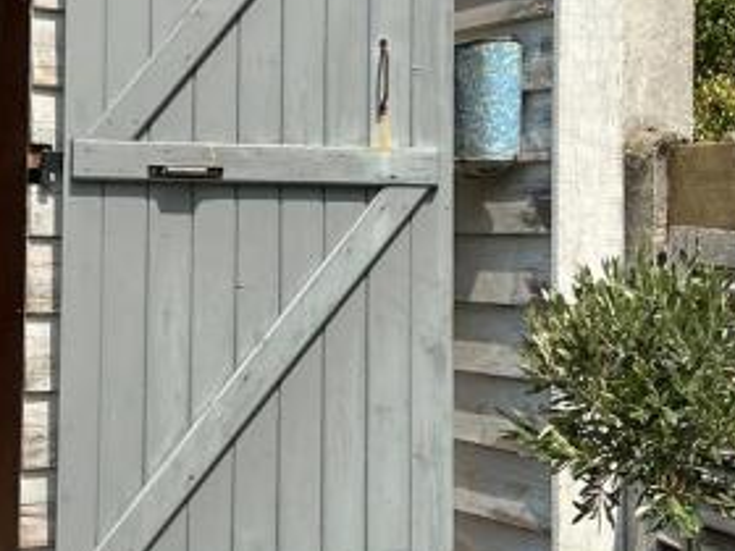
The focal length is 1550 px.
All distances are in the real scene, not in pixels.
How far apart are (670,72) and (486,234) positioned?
56cm

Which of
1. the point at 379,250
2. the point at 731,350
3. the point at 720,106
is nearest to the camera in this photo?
the point at 731,350

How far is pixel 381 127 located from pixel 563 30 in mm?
504

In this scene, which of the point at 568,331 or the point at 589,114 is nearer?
the point at 568,331

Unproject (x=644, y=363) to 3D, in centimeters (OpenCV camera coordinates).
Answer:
(46, 15, 262)

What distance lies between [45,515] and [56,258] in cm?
50

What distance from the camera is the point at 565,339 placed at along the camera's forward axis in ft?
8.95

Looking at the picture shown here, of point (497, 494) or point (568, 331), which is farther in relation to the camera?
point (497, 494)

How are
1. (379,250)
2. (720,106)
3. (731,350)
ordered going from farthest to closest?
(720,106), (379,250), (731,350)

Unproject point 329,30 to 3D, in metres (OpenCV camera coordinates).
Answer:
(-0.08, -0.49, 3.06)

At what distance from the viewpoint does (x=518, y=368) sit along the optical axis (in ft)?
10.7

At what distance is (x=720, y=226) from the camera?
337 cm

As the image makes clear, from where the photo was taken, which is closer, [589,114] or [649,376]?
[649,376]

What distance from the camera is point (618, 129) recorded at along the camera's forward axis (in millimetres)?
3401

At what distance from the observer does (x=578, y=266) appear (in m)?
3.33

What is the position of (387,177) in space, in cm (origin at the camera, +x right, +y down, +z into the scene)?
(4, -19, 306)

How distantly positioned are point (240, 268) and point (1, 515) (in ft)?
2.30

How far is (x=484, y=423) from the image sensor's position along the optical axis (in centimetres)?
352

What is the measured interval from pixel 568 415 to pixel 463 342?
0.84 meters

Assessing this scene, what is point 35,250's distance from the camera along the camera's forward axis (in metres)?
3.03

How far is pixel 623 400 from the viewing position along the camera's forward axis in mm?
2646

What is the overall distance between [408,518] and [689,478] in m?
0.64

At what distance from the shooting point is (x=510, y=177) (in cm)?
344
